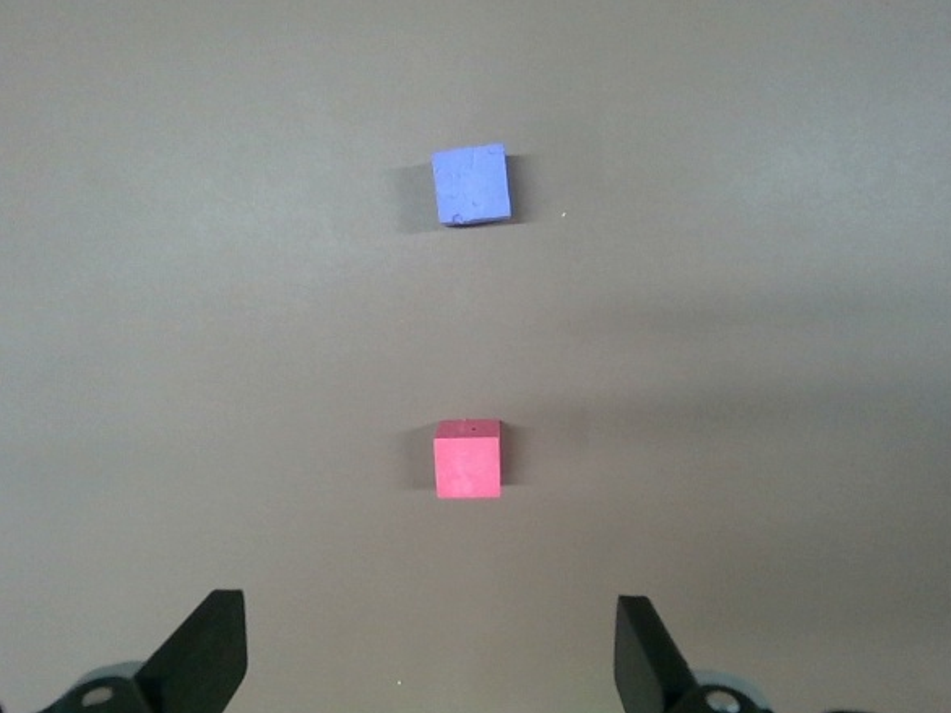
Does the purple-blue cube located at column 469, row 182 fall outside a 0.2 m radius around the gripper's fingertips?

Yes.

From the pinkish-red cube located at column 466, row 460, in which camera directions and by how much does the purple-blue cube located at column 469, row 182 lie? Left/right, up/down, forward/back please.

0.003 m right, 0.238 m up, 0.058 m back.

